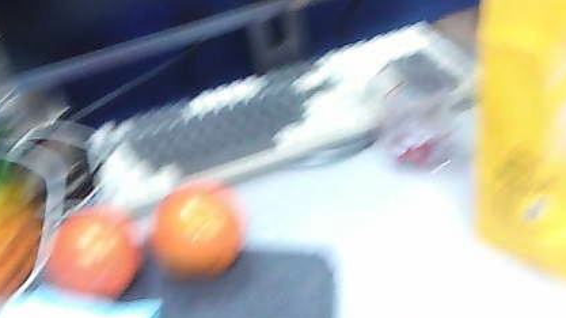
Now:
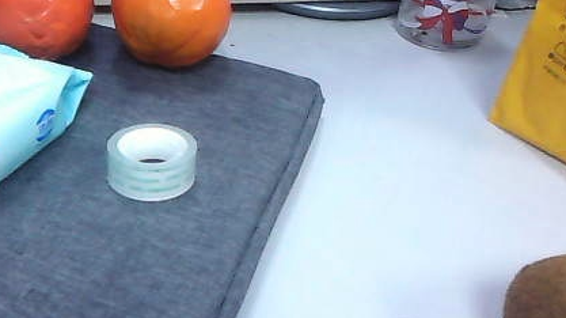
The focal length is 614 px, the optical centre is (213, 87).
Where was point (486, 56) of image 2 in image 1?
[461, 165]
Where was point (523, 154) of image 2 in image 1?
[500, 268]
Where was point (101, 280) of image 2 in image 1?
out of view
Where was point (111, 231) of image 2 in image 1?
out of view
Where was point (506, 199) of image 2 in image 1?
out of view
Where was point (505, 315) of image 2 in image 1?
out of view
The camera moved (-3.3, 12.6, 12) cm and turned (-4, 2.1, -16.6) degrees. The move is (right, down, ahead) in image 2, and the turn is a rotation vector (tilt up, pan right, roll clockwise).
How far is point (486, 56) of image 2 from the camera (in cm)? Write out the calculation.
Same point in image 1: (461, 165)
Lens distortion: small
Corrected for the turn = (461, 165) rotated by (4, -2.1, 16.6) degrees = (408, 184)
Shift in y = 184 - 56 = 128 px
Pixels from centre = 184 - 87 = 97 px
Depth = (focal length * move down - pixels from centre * move ahead) / shift = (614 * 12.6 - 97 * 12) / 128 = (7736.4 - 1164) / 128 = 6572.4 / 128 = 51.3 cm
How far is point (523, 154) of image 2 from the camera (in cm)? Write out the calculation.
Same point in image 1: (500, 268)
Lens distortion: small
Corrected for the turn = (500, 268) rotated by (4, -2.1, 16.6) degrees = (413, 289)
Shift in y = 289 - 154 = 135 px
Pixels from centre = 289 - 87 = 202 px
Depth = (focal length * move down - pixels from centre * move ahead) / shift = (614 * 12.6 - 202 * 12) / 135 = (7736.4 - 2424) / 135 = 5312.4 / 135 = 39.4 cm
